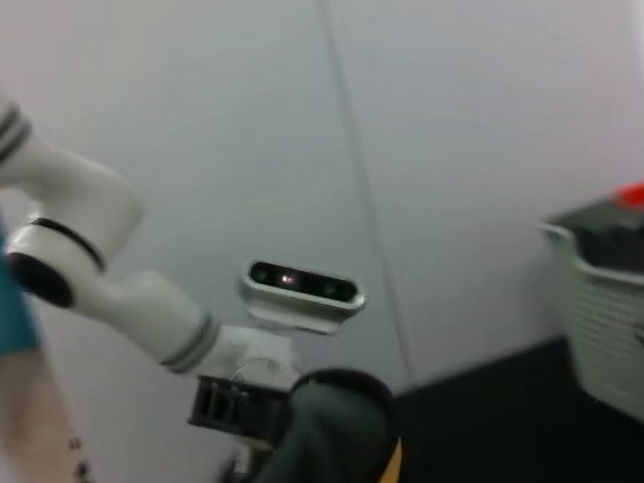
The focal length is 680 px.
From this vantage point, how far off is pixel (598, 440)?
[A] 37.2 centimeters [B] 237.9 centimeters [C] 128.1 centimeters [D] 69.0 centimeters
D
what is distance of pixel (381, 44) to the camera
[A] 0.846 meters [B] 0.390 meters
A
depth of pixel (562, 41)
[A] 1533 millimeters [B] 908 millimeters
B
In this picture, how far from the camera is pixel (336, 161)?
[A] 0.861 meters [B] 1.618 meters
A
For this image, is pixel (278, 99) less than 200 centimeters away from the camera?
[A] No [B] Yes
B
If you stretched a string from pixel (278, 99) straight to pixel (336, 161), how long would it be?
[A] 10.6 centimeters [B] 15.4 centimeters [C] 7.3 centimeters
A
